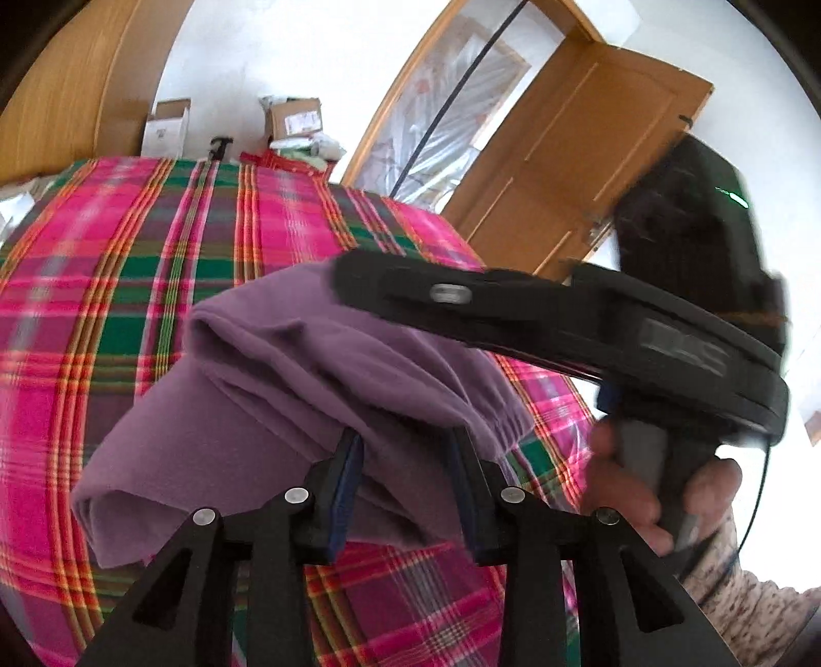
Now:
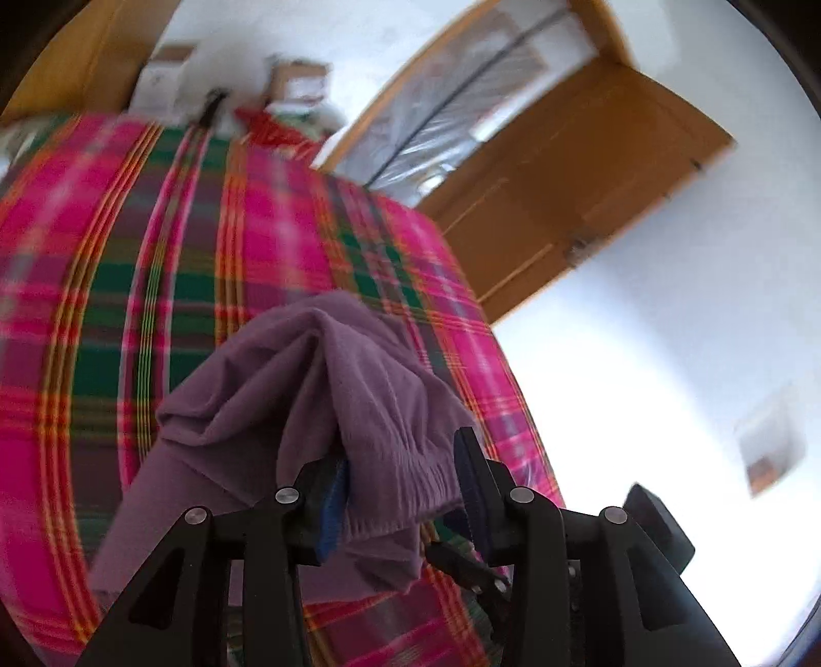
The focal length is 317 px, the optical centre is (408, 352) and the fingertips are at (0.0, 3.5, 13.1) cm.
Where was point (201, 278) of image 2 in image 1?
[221, 262]
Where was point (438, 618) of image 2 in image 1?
[486, 589]
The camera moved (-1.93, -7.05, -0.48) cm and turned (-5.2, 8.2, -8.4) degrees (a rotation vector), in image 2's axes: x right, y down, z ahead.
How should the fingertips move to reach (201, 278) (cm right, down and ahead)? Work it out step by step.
In image 1: (221, 262)
Lens distortion: too large to triangulate
Estimated depth ≈ 22.2 cm
Right of the camera ≈ -17.6 cm
Down from the camera ≈ -6.3 cm
Offset = (right, down, depth) − fingertips = (-17.6, -6.3, 22.2) − (0.0, 3.5, 13.1) = (-17.6, -9.8, 9.1) cm
Would the fingertips close on that exact spot? no
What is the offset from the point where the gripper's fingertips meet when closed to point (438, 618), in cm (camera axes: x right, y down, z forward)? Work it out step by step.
In image 1: (486, 589)
Lens distortion: too large to triangulate
Estimated depth ≈ 19.7 cm
Right of the camera ≈ 2.5 cm
Down from the camera ≈ 22.4 cm
Offset = (right, down, depth) − fingertips = (2.5, 22.4, 19.7) − (0.0, 3.5, 13.1) = (2.5, 18.9, 6.6) cm
Would the fingertips close on that exact spot? no
